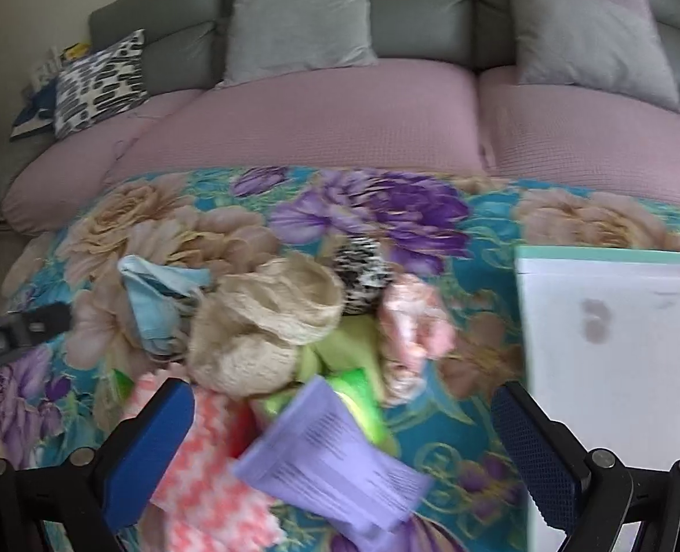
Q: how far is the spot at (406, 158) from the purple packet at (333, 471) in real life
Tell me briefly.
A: About 388mm.
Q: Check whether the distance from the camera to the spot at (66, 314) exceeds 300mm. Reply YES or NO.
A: NO.
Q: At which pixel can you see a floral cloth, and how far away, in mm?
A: (478, 227), 316mm
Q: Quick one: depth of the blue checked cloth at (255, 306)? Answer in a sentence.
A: I'd need a view that shows the blue checked cloth, and this one doesn't.
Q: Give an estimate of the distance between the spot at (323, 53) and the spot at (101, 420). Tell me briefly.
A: 807mm
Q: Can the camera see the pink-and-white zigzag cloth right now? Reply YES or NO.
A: YES.
